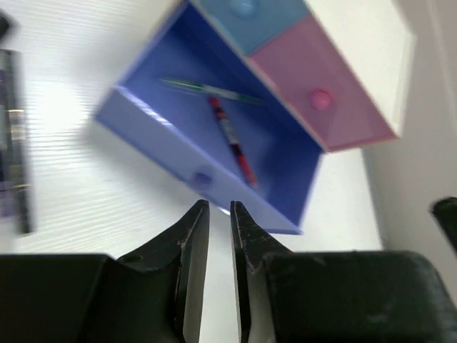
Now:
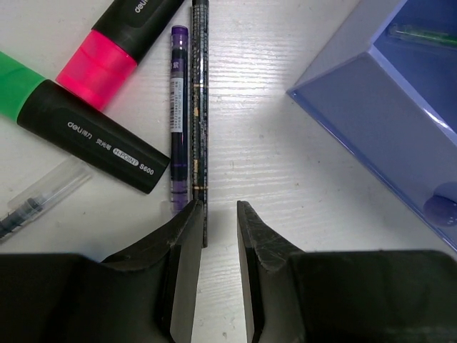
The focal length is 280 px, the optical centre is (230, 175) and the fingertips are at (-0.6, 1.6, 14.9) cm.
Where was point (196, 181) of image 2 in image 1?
[18, 181]
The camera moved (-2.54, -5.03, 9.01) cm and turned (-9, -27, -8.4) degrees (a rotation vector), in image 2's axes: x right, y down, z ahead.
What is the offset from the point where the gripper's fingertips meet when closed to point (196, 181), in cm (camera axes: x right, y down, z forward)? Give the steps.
In image 1: (18, 181)
Lens distortion: small
With the camera's turn undone = (18, 181) rotated by (9, 27, 8.4) degrees = (182, 122)
Shift in y = 122 - 181 = -59 px
Pixels from centre = 122 - 175 = -53 px
Depth = (focal length · move down - pixels from centre · move ahead) / shift = (280 · (-5.03) - (-53) · 9.01) / (-59) = (-1408.4 - (-477.53)) / (-59) = -930.87 / (-59) = 15.8 cm
Right of the camera = (x - centre x) · depth / focal length = (196 - 230) · 15.8 / 280 = -1.9 cm
Down from the camera = (y - centre y) · depth / focal length = (181 - 175) · 15.8 / 280 = 0.3 cm
Offset = (right, down, depth) - fingertips = (-1.9, 0.3, 15.8) - (-0.6, 1.6, 14.9) = (-1.3, -1.3, 0.9) cm
Would the fingertips close on that exact spot? no
